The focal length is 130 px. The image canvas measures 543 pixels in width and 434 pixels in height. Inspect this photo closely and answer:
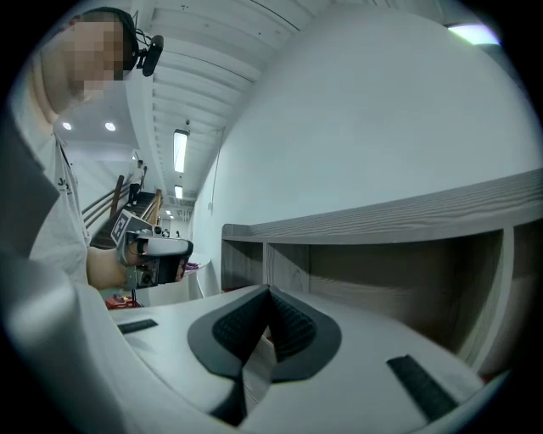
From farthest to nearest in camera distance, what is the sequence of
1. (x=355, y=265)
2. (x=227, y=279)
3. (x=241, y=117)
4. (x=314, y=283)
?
1. (x=241, y=117)
2. (x=227, y=279)
3. (x=314, y=283)
4. (x=355, y=265)

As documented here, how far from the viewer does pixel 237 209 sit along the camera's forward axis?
2.410ft

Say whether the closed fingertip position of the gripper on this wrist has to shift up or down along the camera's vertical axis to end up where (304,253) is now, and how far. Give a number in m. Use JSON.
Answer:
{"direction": "down", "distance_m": 0.041}

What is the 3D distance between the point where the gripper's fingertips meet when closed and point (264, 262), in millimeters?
140

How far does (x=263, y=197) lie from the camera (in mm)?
527

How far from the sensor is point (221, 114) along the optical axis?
54.83 inches

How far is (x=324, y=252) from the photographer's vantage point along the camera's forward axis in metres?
0.278

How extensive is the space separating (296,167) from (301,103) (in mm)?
279

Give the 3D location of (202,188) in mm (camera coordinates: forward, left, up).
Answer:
(2449, 1478, 564)

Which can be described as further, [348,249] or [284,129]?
[284,129]

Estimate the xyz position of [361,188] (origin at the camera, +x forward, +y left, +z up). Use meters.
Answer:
(0.230, -0.183, 0.056)

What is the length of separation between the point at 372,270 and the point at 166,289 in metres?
0.988

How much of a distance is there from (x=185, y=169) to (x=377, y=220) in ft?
11.327

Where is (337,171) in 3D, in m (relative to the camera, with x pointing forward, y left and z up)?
(0.279, -0.153, 0.105)

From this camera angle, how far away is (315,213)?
1.040 ft

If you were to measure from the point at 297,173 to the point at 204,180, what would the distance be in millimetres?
2477

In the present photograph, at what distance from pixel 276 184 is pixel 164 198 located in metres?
5.037

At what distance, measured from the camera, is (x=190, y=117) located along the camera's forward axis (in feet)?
4.369

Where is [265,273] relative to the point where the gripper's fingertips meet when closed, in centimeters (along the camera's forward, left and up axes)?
(13.1, 0.9, -6.0)

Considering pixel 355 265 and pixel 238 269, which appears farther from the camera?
pixel 238 269

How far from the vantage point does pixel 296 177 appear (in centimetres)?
38.8

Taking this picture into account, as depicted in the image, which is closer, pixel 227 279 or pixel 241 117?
pixel 227 279

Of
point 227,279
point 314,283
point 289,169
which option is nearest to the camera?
point 314,283

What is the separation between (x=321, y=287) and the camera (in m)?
0.269

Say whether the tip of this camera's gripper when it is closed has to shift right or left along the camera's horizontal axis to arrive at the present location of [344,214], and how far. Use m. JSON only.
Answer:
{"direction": "right", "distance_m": 0.154}

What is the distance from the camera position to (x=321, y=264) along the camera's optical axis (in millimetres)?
280

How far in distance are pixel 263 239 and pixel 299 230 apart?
12.3 centimetres
